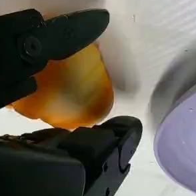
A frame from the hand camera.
Say the depth of the point at (65,104). Give it in millimetres. Answer in JSON.
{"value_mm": 155}
What distance separates the bread at pixel (71,98) from the camera, in millimetres? Answer in JSON.
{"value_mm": 154}
So how far away from us is the point at (2,115) in this picture, in millimetres? Answer in JSON.
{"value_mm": 259}
How long would a straight line from the point at (125,54) to the bread at pixel (71,98) be, in millimetres? Answer in JSON.
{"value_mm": 45}
Distance of the point at (50,90) from the lens, in millimetres? Answer in JSON.
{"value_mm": 147}
Estimate the real-world distance between the point at (65,104) and the point at (45,11). Give it in millimetres. Answer in JSON.
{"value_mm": 56}
Can you tell how far the point at (158,57) is from the camera, in millimetres? Answer in JSON.
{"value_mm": 162}
